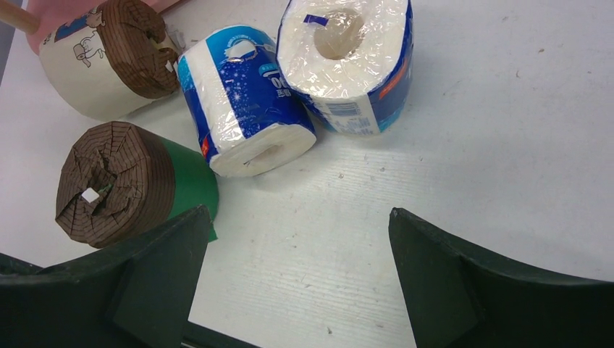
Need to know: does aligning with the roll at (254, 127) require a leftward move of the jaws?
Yes
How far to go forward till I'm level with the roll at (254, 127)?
11.2 centimetres
